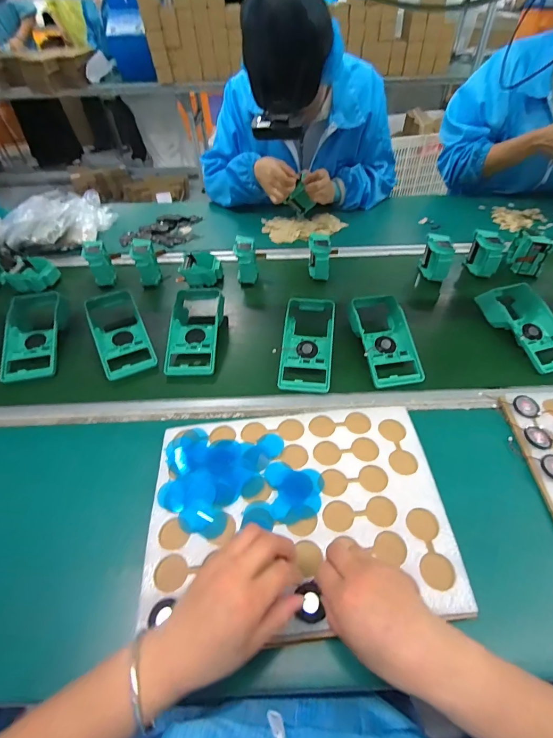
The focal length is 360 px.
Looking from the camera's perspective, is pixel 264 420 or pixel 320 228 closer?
pixel 264 420

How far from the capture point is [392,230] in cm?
100.2

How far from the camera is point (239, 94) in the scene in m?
0.917

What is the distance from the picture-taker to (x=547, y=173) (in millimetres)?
970

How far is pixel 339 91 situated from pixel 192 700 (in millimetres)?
1130

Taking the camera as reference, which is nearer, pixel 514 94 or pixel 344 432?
pixel 344 432

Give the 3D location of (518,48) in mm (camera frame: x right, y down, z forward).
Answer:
(607, -795, 905)

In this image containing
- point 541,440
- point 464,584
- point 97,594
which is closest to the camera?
point 464,584

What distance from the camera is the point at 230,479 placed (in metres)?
0.420

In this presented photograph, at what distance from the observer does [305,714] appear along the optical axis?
13.23 inches

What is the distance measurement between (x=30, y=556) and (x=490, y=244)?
1054 millimetres

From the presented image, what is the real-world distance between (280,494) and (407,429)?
186 millimetres

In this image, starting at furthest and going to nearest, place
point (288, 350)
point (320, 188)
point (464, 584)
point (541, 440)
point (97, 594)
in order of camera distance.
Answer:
point (320, 188), point (97, 594), point (288, 350), point (541, 440), point (464, 584)

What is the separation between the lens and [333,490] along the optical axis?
40.3cm

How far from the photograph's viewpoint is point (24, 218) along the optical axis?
2.750 ft

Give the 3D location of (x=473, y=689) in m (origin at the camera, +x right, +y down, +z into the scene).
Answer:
(0.135, 0.220, 0.227)

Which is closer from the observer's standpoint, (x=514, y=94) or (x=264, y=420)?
(x=264, y=420)

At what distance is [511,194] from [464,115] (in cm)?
26.6

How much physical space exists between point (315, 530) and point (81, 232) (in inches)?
34.94

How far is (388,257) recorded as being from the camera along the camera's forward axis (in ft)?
2.608

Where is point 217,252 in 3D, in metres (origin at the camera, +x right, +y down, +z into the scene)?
(-0.131, -0.263, 0.840)

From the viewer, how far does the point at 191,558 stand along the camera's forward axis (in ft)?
1.195

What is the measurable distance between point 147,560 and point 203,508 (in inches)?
2.86
